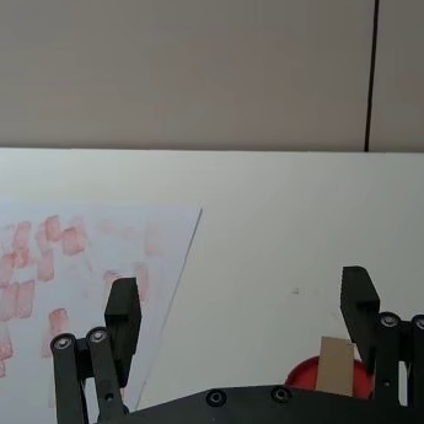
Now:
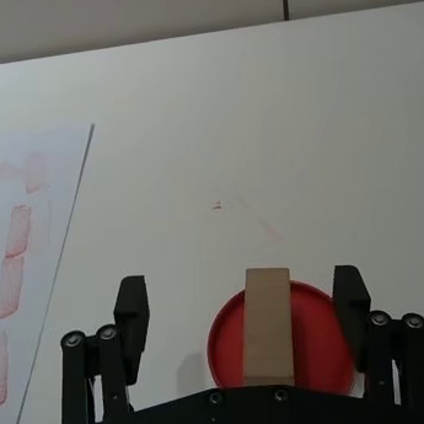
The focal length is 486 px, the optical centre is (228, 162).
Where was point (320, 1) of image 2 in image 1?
[396, 141]
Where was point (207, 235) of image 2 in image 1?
[285, 313]
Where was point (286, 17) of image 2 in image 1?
[366, 149]
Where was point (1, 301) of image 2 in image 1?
hidden
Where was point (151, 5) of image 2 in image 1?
[259, 123]
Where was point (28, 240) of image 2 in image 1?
[145, 291]
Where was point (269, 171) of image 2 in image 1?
[340, 271]
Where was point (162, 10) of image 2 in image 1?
[267, 128]
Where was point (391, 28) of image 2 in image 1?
out of view
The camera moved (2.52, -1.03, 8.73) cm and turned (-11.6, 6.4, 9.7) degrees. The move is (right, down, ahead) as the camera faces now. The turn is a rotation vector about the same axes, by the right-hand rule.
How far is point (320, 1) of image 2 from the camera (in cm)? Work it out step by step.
Match in image 1: (396, 141)
Lens distortion: small
With the camera's turn undone = (396, 141) rotated by (11.6, -6.4, -9.7) degrees = (328, 19)
Parallax in y = 19 - 1 = 18 px
Pixels from centre = 19 - 162 = -143 px
Depth = (focal length × move down - pixels from centre × move ahead) / parallax = (486 × (-1.03) - (-143) × 8.73) / 18 = (-500.58 - (-1248.39)) / 18 = 747.81 / 18 = 41.5 cm
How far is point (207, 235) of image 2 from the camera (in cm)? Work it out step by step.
Match in image 1: (285, 313)
Lens distortion: small
With the camera's turn undone = (285, 313) rotated by (11.6, -6.4, -9.7) degrees = (245, 203)
Parallax in x = 245 - 207 = 38 px
Pixels from centre = 245 - 228 = 17 px
Depth = (focal length × move right - pixels from centre × move ahead) / parallax = (486 × 2.52 - 17 × 8.73) / 38 = (1224.72 - 148.41) / 38 = 1076.31 / 38 = 28.3 cm
